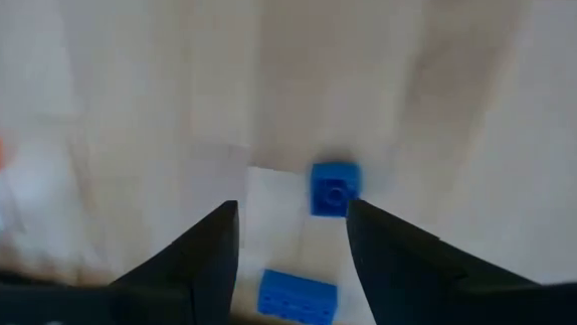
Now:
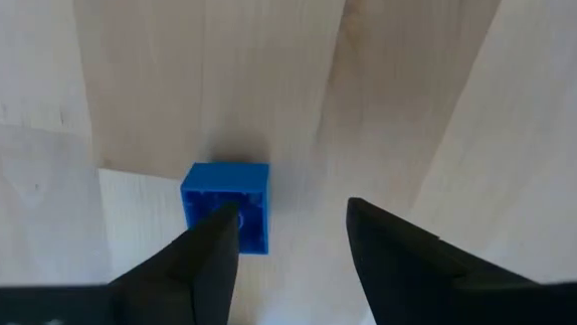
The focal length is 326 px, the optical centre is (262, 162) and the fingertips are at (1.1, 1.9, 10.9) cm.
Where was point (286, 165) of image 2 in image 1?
[369, 163]
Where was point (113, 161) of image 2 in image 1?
[259, 162]
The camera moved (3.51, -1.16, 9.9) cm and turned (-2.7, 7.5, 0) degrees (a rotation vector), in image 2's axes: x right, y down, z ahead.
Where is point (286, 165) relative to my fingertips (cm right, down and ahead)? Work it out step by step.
Same point in image 1: (369, 163)
Lens distortion: small
Without the rotation = (369, 163) rotated by (2.7, -7.5, 0) degrees = (323, 148)
Parallax in x = 323 - 286 = 37 px
Pixels from centre = 323 - 262 = 61 px
Depth = (focal length × move right - pixels from centre × move ahead) / parallax = (326 × 3.51 - 61 × 9.9) / 37 = (1144.26 - 603.9) / 37 = 540.36 / 37 = 14.6 cm
Right of the camera = (x - centre x) × depth / focal length = (286 - 262) × 14.6 / 326 = 1.1 cm
Down from the camera = (y - centre y) × depth / focal length = (165 - 162) × 14.6 / 326 = 0.1 cm
Offset = (right, down, depth) - fingertips = (1.1, 0.1, 14.6) - (1.1, 1.9, 10.9) = (0.0, -1.8, 3.7) cm
If I closed now, would that point be between the fingertips? no
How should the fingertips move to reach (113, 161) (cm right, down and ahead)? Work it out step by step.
Same point in image 1: (259, 162)
Lens distortion: small
Without the rotation = (259, 162) rotated by (2.7, -7.5, 0) degrees = (216, 147)
Parallax in x = 216 - 113 = 103 px
Pixels from centre = 216 - 262 = -46 px
Depth = (focal length × move right - pixels from centre × move ahead) / parallax = (326 × 3.51 - (-46) × 9.9) / 103 = (1144.26 - (-455.4)) / 103 = 1599.66 / 103 = 15.5 cm
Right of the camera = (x - centre x) × depth / focal length = (113 - 262) × 15.5 / 326 = -7.1 cm
Down from the camera = (y - centre y) × depth / focal length = (161 - 162) × 15.5 / 326 = 0.0 cm
Offset = (right, down, depth) - fingertips = (-7.1, 0.0, 15.5) - (1.1, 1.9, 10.9) = (-8.2, -1.9, 4.6) cm
If I closed now, would that point be between the fingertips? no
